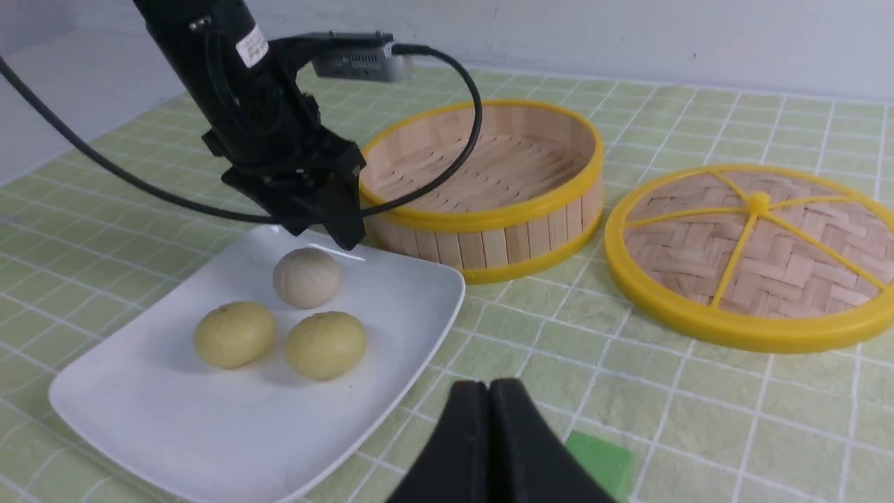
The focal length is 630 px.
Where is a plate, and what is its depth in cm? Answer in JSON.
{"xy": [174, 433], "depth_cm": 42.1}
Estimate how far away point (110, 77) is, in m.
1.085
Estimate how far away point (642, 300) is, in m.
0.466
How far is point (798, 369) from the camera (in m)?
0.409
